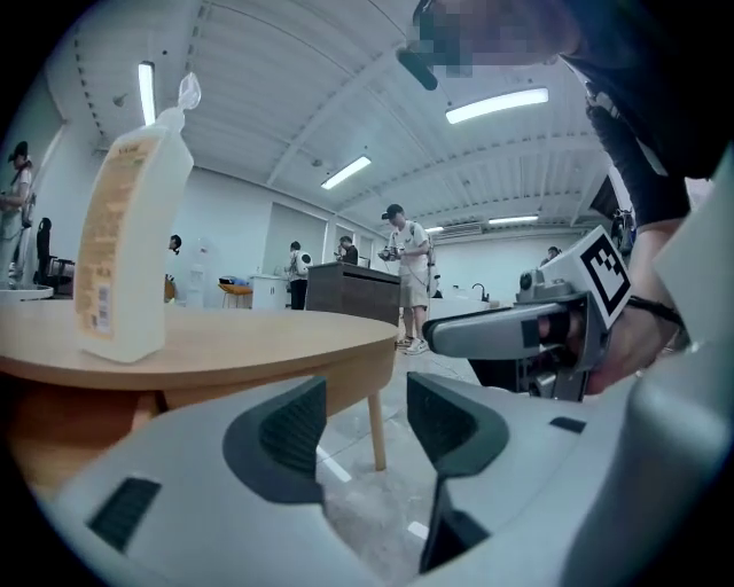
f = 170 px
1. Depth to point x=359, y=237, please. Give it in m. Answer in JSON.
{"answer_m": 4.95}
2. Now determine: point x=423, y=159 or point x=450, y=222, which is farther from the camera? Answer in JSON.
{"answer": "point x=450, y=222"}
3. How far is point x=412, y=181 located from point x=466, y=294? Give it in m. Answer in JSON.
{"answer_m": 3.12}
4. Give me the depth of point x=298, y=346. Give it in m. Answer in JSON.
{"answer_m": 0.21}
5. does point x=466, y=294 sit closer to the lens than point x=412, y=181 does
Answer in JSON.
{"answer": false}
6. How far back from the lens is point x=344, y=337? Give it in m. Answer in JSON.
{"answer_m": 0.29}
